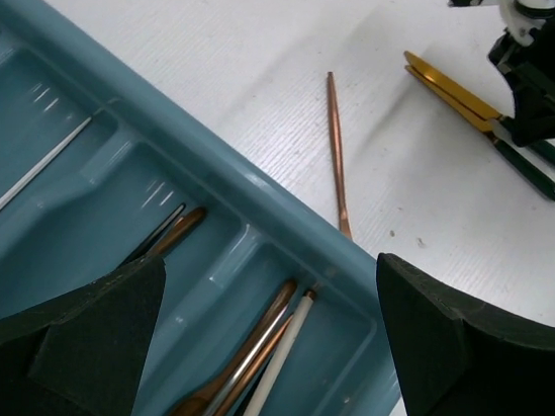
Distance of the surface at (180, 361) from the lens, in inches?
11.6in
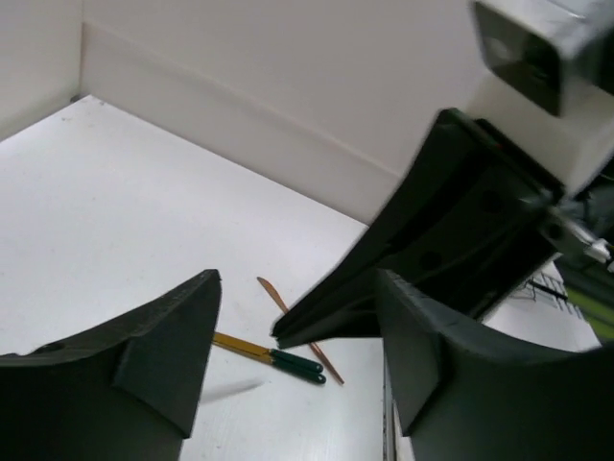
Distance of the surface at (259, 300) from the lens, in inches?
23.1in
